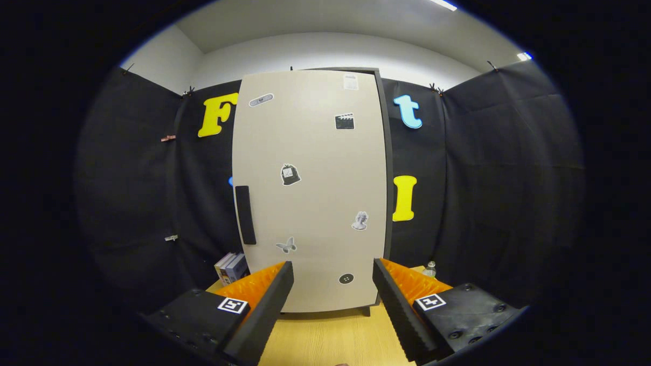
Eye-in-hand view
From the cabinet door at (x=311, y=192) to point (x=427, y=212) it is 0.885m.
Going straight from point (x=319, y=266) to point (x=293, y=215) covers 0.140m.
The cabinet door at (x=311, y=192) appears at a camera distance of 0.338m.
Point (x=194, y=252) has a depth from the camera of 0.757m.
